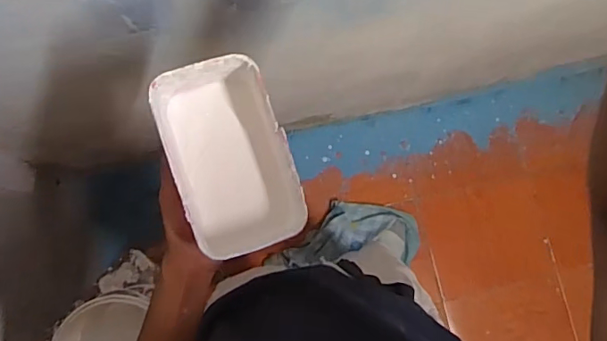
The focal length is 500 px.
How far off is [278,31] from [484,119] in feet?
3.838

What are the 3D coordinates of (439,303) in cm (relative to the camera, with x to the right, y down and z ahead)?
(44.5, 43.4, 163.6)

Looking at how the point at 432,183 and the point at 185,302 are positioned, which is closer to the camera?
the point at 185,302

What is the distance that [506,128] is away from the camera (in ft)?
5.662

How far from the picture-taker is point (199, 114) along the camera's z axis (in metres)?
0.542

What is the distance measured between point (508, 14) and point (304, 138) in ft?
2.508

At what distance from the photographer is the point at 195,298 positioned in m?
0.535

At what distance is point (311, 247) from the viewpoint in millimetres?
1571

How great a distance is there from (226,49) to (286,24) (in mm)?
99

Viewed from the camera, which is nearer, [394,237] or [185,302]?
[185,302]

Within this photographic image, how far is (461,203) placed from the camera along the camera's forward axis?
1.716 m

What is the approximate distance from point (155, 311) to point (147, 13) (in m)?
0.376

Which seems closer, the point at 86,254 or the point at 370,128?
the point at 86,254

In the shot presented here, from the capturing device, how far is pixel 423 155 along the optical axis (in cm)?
167.4

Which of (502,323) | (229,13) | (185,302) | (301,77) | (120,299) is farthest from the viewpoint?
(502,323)

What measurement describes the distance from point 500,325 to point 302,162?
2.733 feet

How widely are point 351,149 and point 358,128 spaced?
0.242 feet

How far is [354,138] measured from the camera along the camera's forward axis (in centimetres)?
166.9

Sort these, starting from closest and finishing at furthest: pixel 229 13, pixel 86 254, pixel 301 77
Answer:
pixel 229 13, pixel 301 77, pixel 86 254

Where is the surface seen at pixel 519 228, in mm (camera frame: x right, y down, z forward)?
(707, 189, 1639)

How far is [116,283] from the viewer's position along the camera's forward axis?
3.067ft

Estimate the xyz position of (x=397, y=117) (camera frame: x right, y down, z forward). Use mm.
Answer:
(317, -179, 1681)

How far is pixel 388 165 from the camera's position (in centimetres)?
167.7
